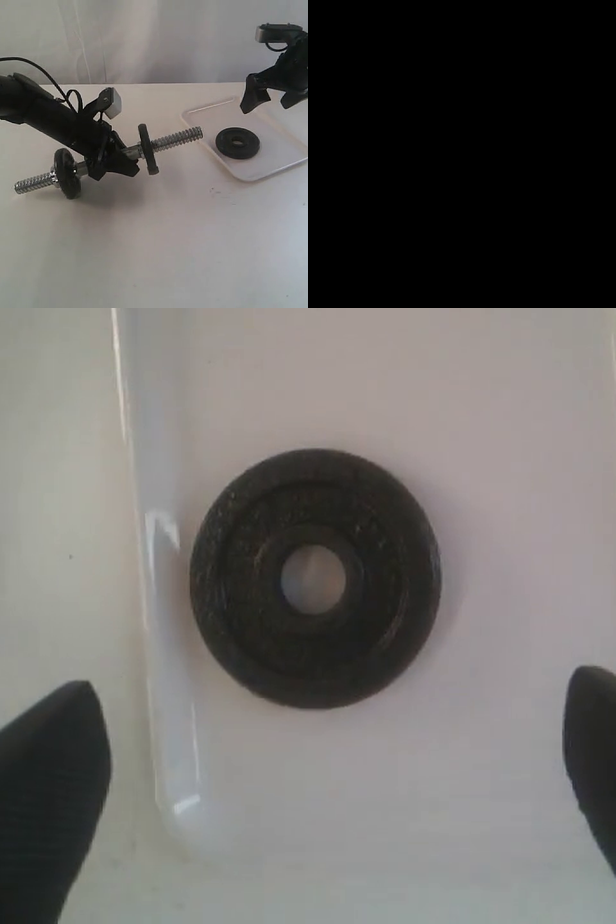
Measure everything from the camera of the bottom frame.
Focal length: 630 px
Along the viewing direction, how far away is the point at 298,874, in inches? 9.5 in
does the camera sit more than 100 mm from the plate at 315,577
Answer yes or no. yes
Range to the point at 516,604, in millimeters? 233 mm
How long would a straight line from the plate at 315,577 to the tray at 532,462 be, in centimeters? 9.2 cm
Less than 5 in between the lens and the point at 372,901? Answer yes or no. no
